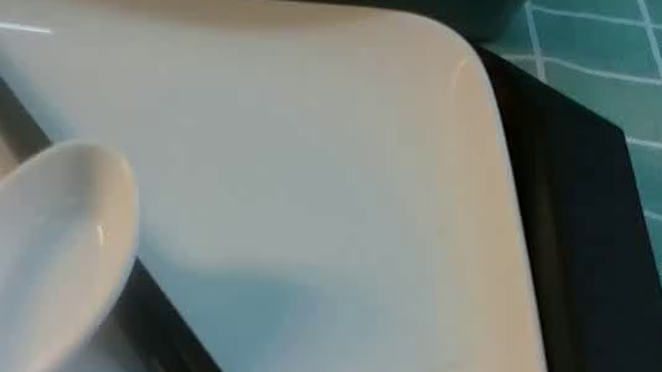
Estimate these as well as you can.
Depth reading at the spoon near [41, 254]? 27.9 cm
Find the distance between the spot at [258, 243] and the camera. 30.8 cm
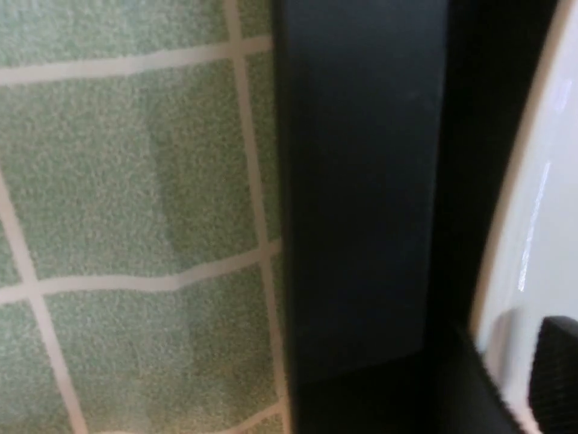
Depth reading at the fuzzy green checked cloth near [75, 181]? 9.5 cm
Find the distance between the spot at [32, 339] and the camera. 10.4 cm
